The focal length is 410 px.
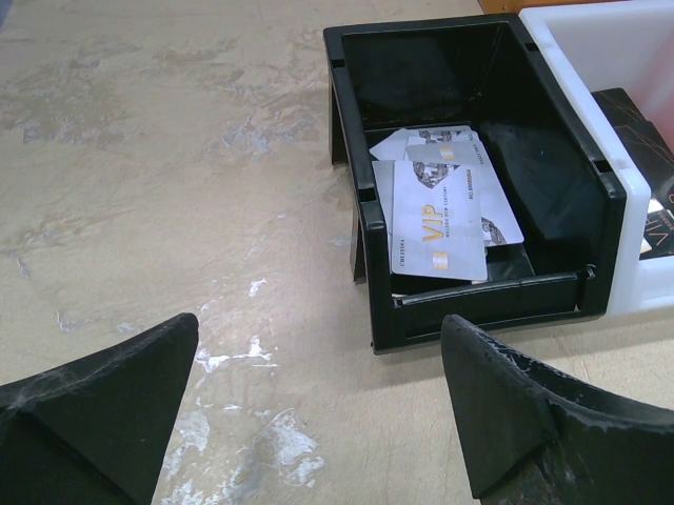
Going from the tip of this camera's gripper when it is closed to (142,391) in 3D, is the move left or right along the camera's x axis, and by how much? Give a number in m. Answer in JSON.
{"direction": "left", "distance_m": 0.044}

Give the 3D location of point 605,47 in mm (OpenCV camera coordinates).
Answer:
(174, -138, 268)

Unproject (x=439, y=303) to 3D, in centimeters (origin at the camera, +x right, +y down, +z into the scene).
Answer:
(4.6, 2.2, 19.3)

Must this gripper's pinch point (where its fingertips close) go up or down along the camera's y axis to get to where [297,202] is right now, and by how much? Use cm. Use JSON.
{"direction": "up", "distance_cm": 6.1}

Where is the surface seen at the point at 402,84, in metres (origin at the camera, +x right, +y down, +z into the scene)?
(0.040, -0.114, 0.271)

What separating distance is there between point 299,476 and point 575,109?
23.1 centimetres

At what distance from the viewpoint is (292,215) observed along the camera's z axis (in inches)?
10.58

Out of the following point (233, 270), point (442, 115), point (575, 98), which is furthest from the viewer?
point (442, 115)

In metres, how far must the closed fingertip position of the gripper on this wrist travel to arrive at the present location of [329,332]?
0.09

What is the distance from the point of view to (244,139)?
0.30 metres

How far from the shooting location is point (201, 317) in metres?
0.23

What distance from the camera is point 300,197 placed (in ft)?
0.90

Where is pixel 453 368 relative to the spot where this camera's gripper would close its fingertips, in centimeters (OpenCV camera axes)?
(4.4, 1.2, -1.5)

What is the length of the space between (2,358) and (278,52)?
29.5cm

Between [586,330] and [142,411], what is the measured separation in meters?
0.23

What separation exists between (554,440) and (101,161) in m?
0.32

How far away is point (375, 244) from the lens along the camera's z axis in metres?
0.17

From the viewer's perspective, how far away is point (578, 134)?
0.20 metres

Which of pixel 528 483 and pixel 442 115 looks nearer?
pixel 528 483

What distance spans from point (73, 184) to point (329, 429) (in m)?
0.24

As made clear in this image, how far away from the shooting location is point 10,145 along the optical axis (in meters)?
0.30

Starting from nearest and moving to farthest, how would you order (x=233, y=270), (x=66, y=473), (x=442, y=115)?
(x=66, y=473) < (x=233, y=270) < (x=442, y=115)

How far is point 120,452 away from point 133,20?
40.4 cm

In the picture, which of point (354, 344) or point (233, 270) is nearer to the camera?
point (354, 344)

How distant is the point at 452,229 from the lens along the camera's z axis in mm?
245

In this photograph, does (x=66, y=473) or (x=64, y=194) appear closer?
(x=66, y=473)

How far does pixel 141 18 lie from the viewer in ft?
1.22
